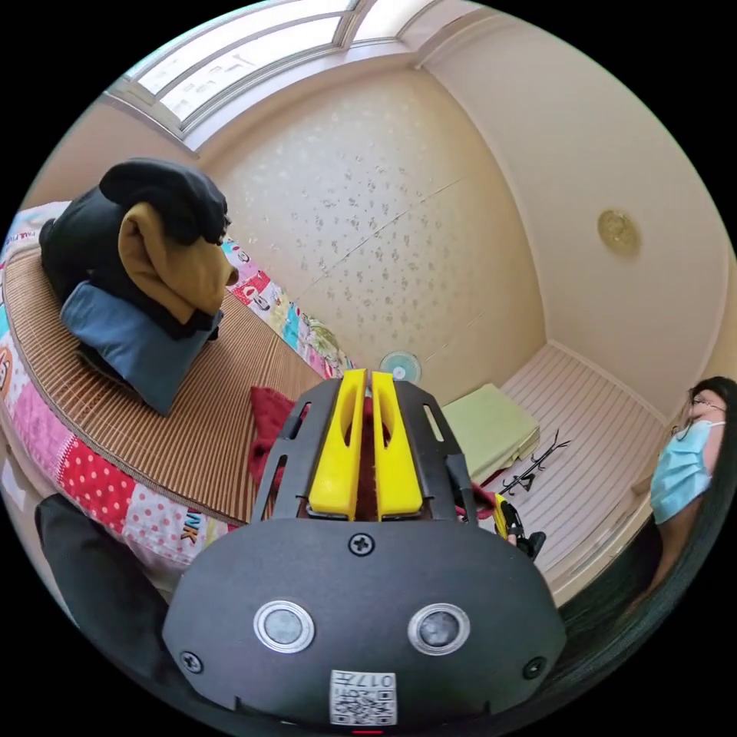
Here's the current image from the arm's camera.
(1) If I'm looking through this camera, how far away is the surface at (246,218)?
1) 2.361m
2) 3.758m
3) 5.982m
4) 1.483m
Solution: 4
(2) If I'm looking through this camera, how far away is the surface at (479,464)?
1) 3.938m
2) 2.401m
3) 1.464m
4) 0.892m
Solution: 2
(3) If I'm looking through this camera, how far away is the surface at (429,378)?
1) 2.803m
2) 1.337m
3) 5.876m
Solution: 1
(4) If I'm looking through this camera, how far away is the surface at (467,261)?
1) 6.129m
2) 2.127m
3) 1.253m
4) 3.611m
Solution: 2
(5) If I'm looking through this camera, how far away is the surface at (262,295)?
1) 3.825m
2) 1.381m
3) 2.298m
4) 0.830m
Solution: 2
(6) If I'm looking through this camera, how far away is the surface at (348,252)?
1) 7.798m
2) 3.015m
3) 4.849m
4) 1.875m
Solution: 4
